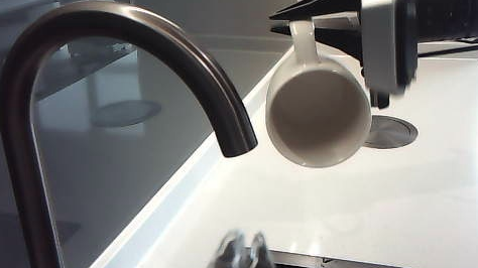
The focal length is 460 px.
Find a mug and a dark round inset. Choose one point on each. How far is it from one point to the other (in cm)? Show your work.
Mug: at (319, 117), depth ~ 40.6 cm
Dark round inset: at (124, 113), depth ~ 64.2 cm
Offset in the image plane ~ 25.9 cm
Depth offset = 64.2 - 40.6 = 23.6 cm
Total distance = sqrt(offset in the image plane**2 + depth offset**2) = sqrt(25.9**2 + 23.6**2) = 35.0 cm
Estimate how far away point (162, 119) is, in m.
0.741
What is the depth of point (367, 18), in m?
0.309
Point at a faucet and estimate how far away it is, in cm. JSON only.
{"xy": [126, 22], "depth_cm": 28.8}
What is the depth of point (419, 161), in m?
0.880
